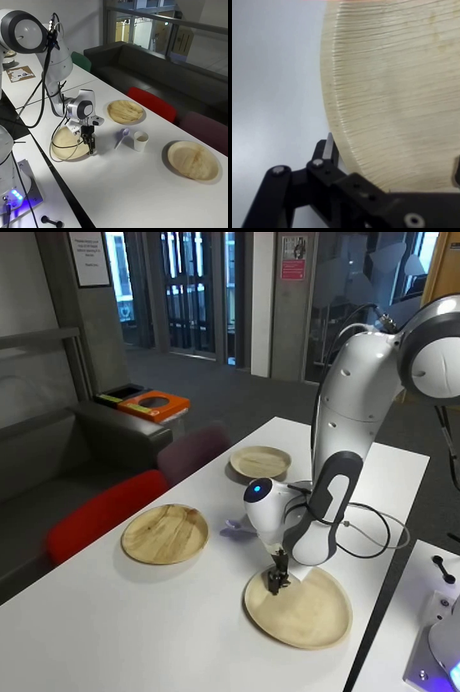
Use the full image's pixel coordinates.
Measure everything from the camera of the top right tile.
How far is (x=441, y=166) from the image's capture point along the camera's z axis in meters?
0.154

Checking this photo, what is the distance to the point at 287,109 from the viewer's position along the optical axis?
0.179 m

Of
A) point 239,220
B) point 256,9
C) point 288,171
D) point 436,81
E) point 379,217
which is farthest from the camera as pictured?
point 239,220

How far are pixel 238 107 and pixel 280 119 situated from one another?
0.148 feet

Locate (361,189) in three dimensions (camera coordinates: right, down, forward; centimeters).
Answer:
(0.6, 3.1, 8.9)

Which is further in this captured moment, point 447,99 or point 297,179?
point 447,99

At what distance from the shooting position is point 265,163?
0.641 feet

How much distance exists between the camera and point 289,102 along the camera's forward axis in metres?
0.178

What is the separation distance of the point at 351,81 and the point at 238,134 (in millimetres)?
123

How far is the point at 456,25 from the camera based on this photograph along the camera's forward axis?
5.30 inches

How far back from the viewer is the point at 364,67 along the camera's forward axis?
0.147 m

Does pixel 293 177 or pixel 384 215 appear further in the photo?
pixel 293 177

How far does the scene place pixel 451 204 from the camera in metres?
0.080

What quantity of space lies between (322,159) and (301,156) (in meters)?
0.067

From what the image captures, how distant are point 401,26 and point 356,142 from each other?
0.083 m

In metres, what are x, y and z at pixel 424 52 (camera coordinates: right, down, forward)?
(0.052, -0.041, 0.143)

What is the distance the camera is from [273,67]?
0.178 meters
